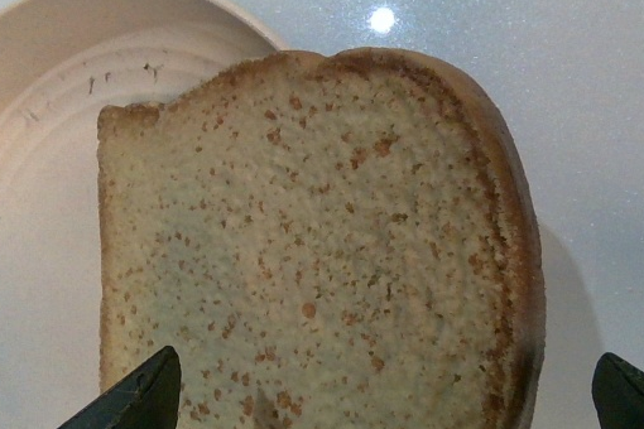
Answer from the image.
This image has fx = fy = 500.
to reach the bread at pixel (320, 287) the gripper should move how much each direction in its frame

0.013 m left, then 0.007 m up, then 0.018 m forward

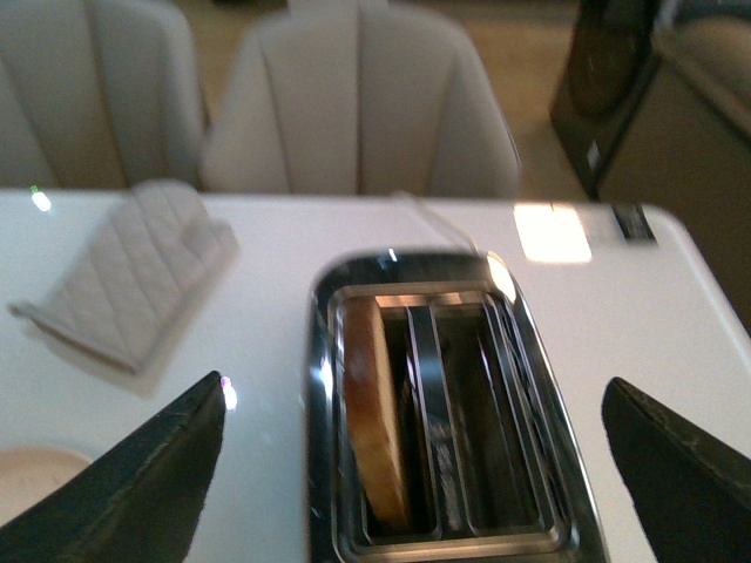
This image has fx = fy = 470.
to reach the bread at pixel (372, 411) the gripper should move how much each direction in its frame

0.010 m left, then 0.100 m down, then 0.095 m forward

